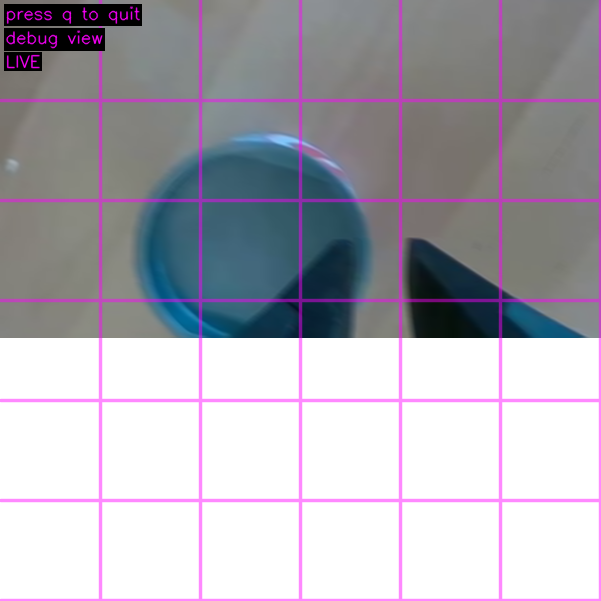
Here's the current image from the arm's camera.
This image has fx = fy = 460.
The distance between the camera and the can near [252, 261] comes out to 13.6cm.
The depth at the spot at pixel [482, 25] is 14.3cm.
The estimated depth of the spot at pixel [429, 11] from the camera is 14.3cm.
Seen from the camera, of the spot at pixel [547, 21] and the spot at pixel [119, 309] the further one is the spot at pixel [119, 309].
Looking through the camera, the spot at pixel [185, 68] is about 15.1cm away.
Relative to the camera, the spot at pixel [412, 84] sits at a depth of 14.7cm.
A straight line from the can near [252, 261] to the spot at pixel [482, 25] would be 10.4cm long.
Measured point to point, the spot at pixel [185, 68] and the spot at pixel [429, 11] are 8.0cm apart.
